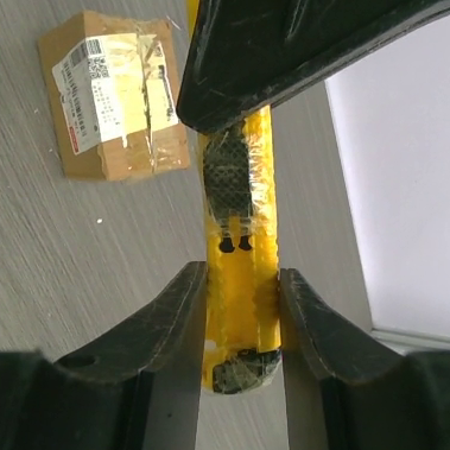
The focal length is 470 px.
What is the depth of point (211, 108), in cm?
12.9
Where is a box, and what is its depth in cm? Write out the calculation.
Location: (109, 69)
Endpoints: (100, 13), (126, 179)
Span in the image = √((126 - 100)² + (179 - 13)²) = 168 px
Physical span ≈ 12.3 cm
Depth = focal length × physical span / span in the image = 470 × 12.3 / 168 = 34.4 cm
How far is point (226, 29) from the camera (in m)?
0.121
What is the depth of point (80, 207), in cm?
43.0
